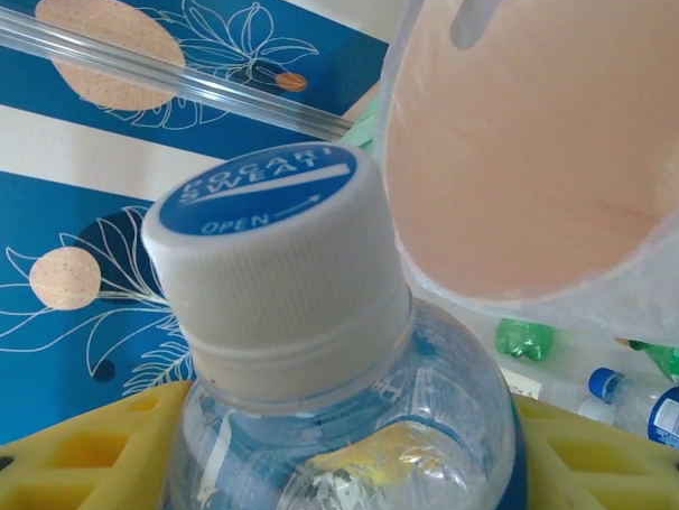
The camera sees the point at (365, 424) at a depth of 7.3 cm.
Straight-line distance, the point at (12, 194) to the point at (49, 393): 30.7 cm.
The point at (484, 155) is at a depth of 35.7 cm.
